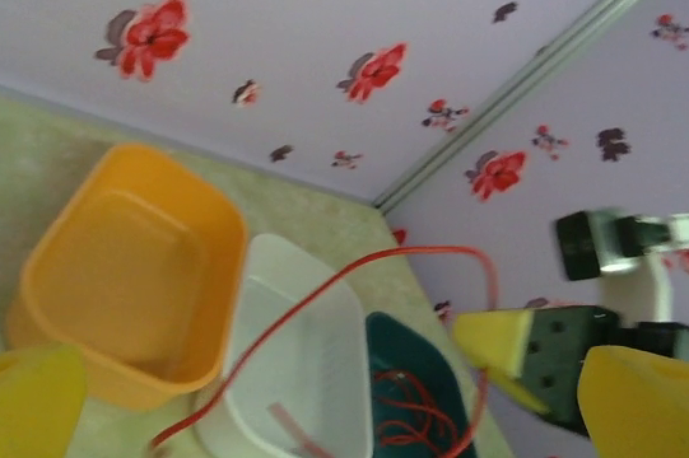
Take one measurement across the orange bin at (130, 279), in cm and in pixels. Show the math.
Real size ~ 16.4 cm
Edge pixels: (51, 226), (229, 336)
Apparent size = sqrt((229 - 51)**2 + (336 - 226)**2) = 209 px
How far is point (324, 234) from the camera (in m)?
0.781
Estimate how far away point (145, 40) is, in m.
0.571
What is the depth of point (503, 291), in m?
0.860
